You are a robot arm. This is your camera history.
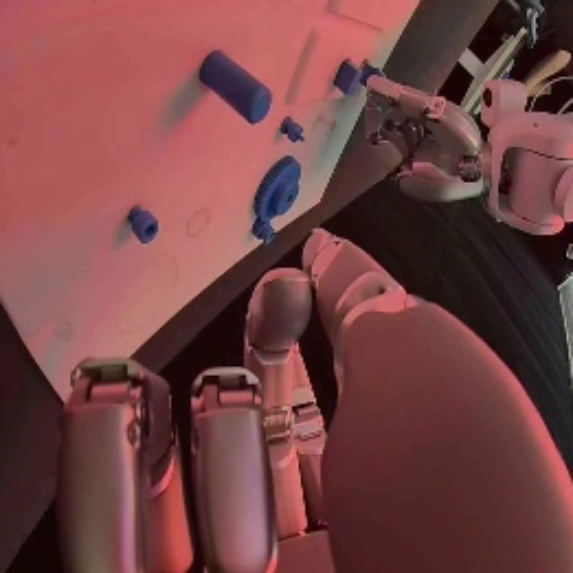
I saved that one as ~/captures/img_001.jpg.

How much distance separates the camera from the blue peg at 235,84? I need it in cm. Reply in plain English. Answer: The camera is 13.3cm from the blue peg at 235,84.
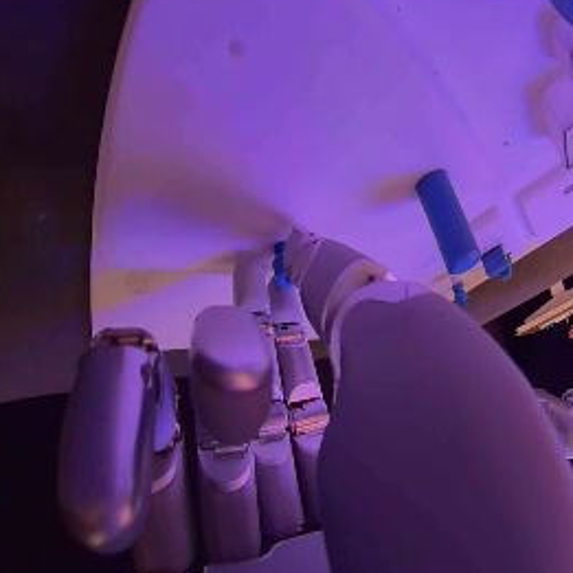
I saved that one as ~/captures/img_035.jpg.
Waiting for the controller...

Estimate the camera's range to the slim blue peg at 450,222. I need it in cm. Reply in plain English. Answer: The depth is 11.0cm.
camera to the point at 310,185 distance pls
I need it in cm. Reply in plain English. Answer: It's roughly 11.8cm from the lens.
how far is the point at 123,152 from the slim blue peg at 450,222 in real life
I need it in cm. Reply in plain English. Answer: It comes to 12.2cm.
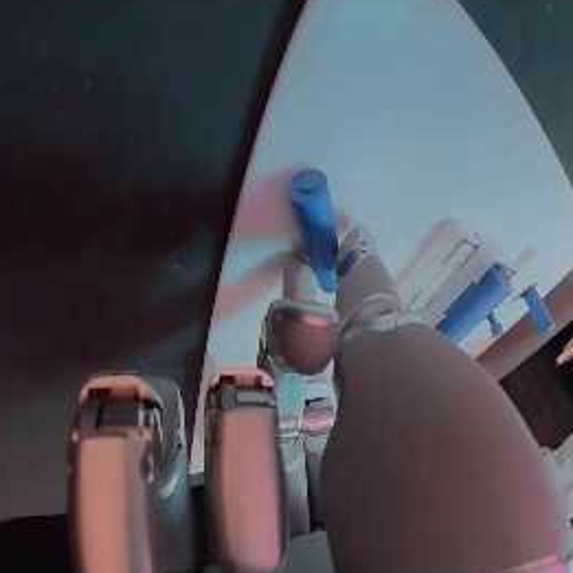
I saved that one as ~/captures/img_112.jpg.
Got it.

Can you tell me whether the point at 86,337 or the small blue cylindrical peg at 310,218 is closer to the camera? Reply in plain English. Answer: The small blue cylindrical peg at 310,218 is in front.
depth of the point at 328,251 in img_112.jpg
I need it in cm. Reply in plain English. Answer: I'd estimate 12.2cm.
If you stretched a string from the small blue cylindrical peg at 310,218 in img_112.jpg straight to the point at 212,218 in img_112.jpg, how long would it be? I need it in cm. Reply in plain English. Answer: Straight line: 3.8cm.
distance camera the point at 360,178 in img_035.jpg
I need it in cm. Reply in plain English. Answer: I'd say 12.0cm.
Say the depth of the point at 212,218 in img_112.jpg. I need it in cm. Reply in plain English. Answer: The point at 212,218 in img_112.jpg sits about 11.6cm away.
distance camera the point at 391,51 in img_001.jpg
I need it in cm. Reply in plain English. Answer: Around 31.1cm.
